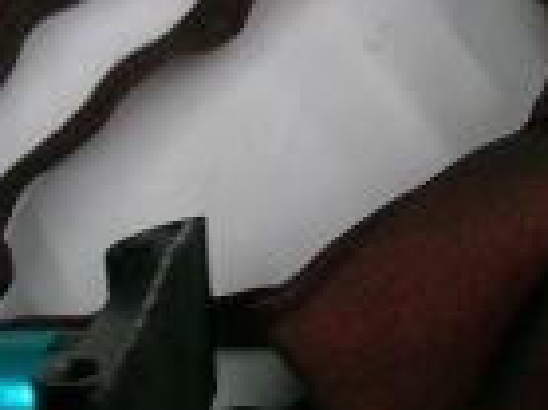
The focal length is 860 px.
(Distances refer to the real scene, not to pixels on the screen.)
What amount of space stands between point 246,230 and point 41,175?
3.4 centimetres

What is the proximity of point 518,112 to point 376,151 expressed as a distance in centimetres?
2.5

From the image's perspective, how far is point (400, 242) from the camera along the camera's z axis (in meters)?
0.084

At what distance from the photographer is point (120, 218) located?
5.33 inches

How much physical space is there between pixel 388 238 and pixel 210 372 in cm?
3.4

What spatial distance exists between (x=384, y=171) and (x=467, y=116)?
17 mm

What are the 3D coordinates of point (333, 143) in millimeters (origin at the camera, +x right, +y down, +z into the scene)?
(10, -10, 138)

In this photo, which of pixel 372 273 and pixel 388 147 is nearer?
pixel 372 273

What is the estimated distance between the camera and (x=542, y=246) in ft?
0.287

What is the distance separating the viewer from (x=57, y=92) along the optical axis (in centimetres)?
14.4

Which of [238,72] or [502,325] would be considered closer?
[502,325]

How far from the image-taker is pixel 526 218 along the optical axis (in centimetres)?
8.7

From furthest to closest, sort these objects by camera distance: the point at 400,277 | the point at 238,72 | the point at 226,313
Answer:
the point at 238,72 → the point at 226,313 → the point at 400,277

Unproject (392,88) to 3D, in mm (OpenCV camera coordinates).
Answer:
(20, -19, 142)

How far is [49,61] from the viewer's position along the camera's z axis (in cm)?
14.7

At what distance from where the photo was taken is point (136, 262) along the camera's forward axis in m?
0.087

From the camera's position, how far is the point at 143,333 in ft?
0.250
